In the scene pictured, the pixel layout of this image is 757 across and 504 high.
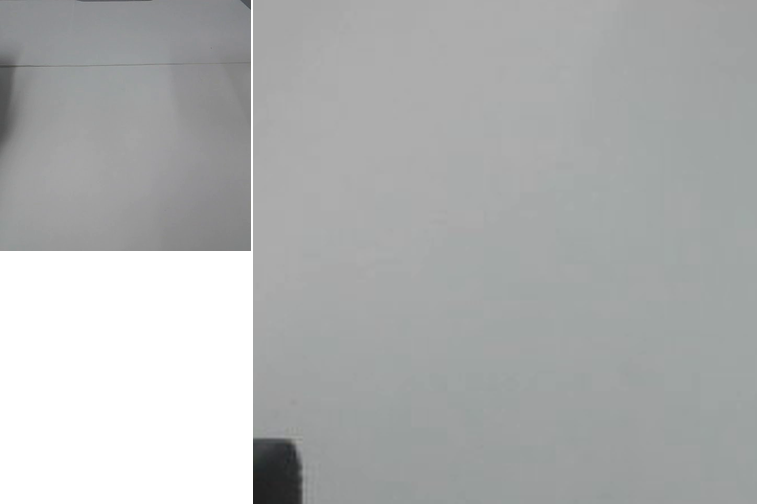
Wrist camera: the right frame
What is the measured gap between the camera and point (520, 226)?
0.461 metres

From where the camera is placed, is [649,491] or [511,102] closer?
[649,491]

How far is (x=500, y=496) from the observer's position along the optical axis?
0.388 meters

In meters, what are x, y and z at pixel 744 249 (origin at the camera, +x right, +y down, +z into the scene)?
(0.095, -0.001, 0.440)

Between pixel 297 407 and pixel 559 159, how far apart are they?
14.8 centimetres

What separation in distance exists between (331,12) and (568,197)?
168 mm

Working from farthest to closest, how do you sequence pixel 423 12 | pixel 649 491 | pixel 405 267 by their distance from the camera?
pixel 423 12
pixel 405 267
pixel 649 491

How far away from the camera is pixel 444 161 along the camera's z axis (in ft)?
1.601

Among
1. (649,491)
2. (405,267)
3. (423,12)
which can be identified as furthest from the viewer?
(423,12)

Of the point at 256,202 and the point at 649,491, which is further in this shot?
the point at 256,202

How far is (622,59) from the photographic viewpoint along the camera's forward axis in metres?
0.516

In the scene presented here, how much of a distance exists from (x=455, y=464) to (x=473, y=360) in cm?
4.2

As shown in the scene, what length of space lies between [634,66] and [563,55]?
33 millimetres

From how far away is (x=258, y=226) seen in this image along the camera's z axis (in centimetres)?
47.5

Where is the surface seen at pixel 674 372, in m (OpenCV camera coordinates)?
(0.062, 0.044, 0.409)

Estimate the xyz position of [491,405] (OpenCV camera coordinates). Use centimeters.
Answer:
(-0.4, 5.5, 41.0)

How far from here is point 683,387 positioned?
1.328 feet

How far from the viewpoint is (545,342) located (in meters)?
0.424

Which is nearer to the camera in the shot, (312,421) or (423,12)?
(312,421)

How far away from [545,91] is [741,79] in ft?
0.292

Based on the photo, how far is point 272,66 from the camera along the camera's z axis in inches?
21.08

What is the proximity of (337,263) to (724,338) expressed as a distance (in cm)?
15.5

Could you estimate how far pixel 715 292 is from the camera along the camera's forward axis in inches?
16.89
